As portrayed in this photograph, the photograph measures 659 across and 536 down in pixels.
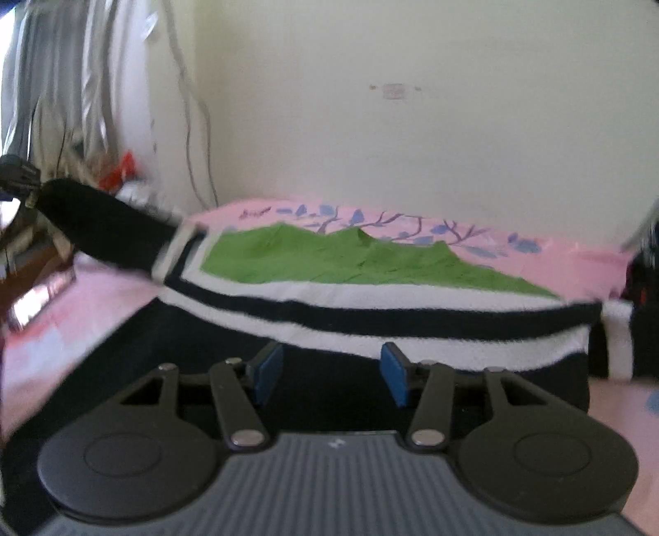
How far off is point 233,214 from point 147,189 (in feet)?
0.67

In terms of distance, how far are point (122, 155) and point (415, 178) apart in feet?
3.29

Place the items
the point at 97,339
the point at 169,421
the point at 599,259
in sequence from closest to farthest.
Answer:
1. the point at 169,421
2. the point at 97,339
3. the point at 599,259

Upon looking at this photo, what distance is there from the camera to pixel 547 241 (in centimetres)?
35.4

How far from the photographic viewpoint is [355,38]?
0.40 m

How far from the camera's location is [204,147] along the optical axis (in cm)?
74.1

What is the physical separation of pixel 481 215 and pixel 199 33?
2.785ft

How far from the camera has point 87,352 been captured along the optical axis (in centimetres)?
21.0

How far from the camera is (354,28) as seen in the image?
386mm

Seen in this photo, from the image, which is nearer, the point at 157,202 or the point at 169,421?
the point at 169,421

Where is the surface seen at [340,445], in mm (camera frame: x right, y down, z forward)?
(0, 34, 54)

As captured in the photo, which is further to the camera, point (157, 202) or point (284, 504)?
point (157, 202)

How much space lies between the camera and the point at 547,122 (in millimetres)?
293

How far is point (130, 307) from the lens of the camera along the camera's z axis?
0.28 m

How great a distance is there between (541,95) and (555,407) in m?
0.40

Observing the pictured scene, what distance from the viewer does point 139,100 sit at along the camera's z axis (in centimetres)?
61.7

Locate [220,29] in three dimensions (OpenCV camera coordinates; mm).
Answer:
(-295, -610, 539)

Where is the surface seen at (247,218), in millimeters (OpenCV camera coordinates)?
(-179, -108, 576)

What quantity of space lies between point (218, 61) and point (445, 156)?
2.022 ft

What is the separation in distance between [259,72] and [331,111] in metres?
0.22

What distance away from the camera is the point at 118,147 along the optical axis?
2.752 ft

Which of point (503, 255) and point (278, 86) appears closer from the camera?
point (503, 255)

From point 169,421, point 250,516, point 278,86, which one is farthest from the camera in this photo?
point 278,86
